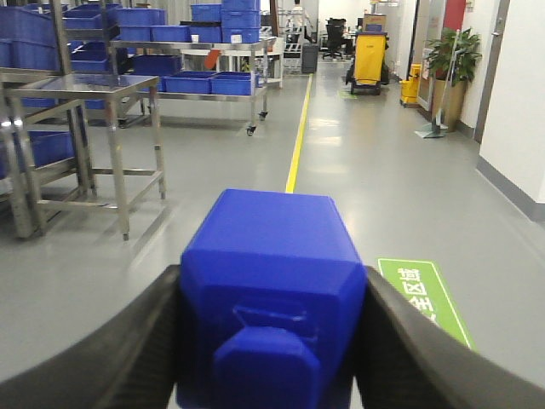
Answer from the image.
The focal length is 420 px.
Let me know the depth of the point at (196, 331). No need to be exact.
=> 10 centimeters
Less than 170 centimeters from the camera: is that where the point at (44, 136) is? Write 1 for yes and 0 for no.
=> 0
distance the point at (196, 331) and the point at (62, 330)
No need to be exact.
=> 175 centimeters
